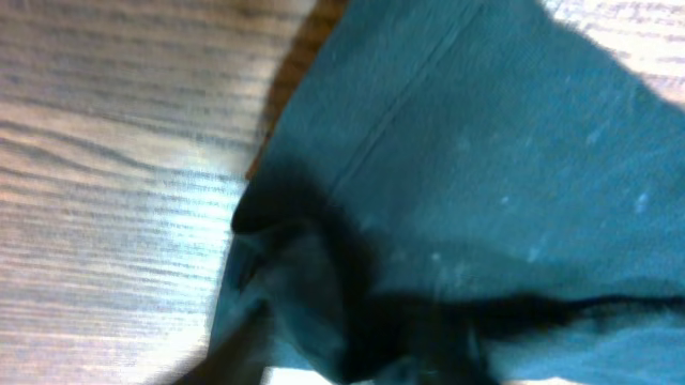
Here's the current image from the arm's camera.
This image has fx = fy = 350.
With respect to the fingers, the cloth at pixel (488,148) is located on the right.
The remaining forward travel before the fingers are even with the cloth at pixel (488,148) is three centimetres.
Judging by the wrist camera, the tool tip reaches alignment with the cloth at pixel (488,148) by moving up.
